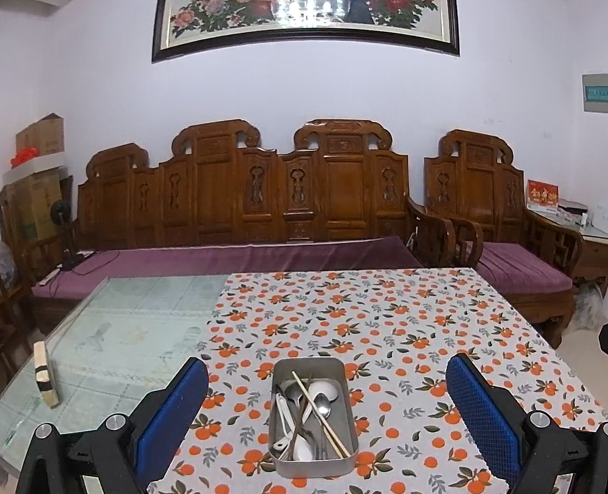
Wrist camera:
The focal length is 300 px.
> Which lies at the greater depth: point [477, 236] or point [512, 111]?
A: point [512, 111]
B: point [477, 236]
A
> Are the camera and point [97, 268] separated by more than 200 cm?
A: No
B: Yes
A
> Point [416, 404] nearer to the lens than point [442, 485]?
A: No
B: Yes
A
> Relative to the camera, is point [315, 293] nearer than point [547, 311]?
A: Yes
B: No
A
